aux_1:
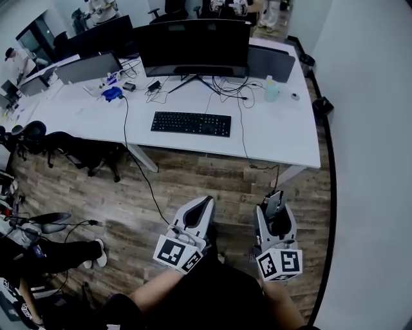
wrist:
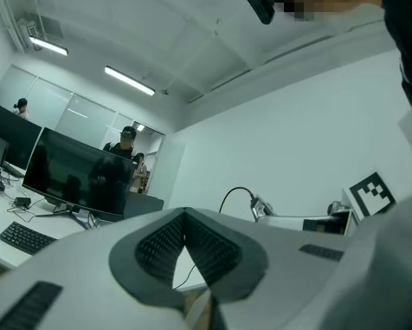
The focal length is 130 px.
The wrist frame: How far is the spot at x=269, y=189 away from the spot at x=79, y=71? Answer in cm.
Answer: 435
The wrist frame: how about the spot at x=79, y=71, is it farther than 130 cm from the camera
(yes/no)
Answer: Yes
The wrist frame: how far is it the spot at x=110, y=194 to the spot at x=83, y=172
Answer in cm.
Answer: 20
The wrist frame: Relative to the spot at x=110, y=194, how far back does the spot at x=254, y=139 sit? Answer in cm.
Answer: 86
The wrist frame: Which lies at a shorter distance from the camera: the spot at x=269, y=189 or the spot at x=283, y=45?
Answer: spot at x=269, y=189
